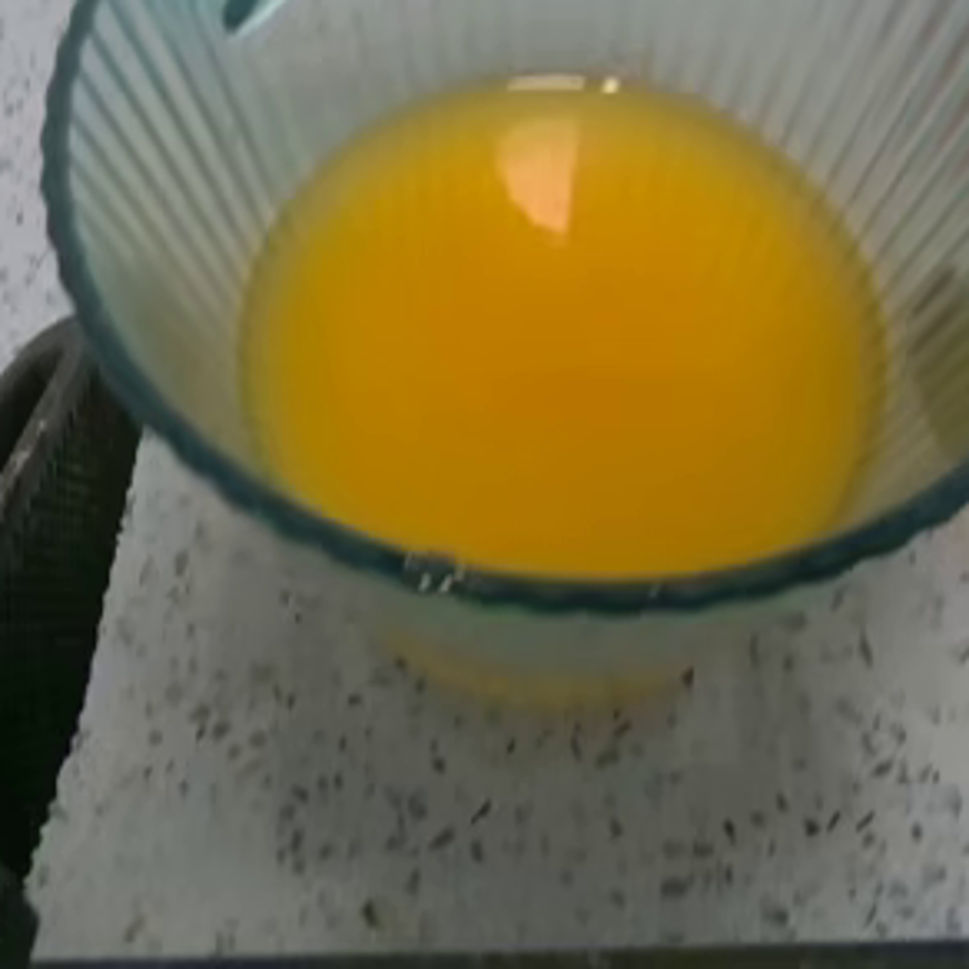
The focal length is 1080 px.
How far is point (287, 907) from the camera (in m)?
0.16
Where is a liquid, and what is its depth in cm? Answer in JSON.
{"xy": [565, 310], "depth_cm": 12.3}
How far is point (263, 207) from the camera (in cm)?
12.1
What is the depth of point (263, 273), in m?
0.12
